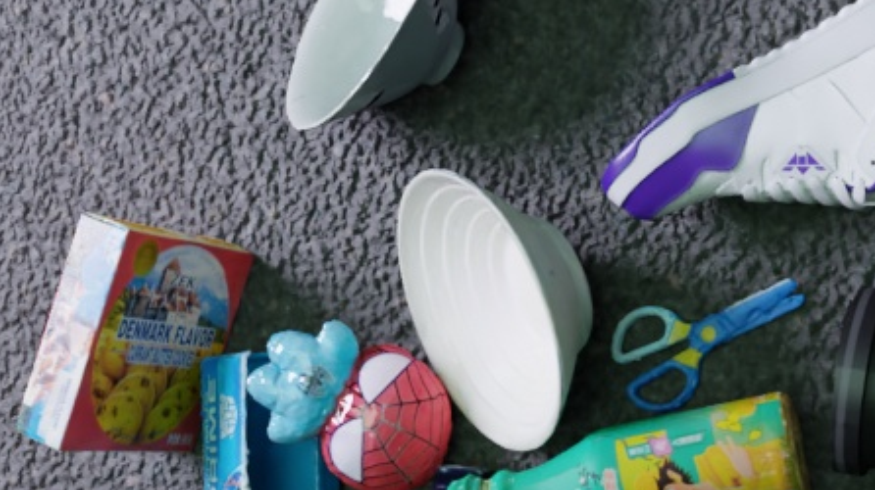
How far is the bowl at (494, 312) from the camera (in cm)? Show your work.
Edges: (435, 169), (529, 452)
Real size parallel to the image plane ≈ 17.9 cm
Size in the image = √((529 - 435)² + (452 - 169)²) = 298 px
Focal length ≈ 1800 px
Depth = focal length × real size / size in the image = 1800 × 17.9 / 298 = 108.1 cm
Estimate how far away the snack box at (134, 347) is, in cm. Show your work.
Edges: (166, 229), (96, 450)
Real size parallel to the image plane ≈ 14.8 cm
Size in the image = √((166 - 96)² + (450 - 229)²) = 232 px
Depth = focal length × real size / size in the image = 1800 × 14.8 / 232 = 114.8 cm
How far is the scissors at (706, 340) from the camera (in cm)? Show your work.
Edges: (639, 408), (791, 279)
Real size parallel to the image plane ≈ 12.1 cm
Size in the image = √((791 - 639)² + (408 - 279)²) = 199 px
Depth = focal length × real size / size in the image = 1800 × 12.1 / 199 = 109.4 cm
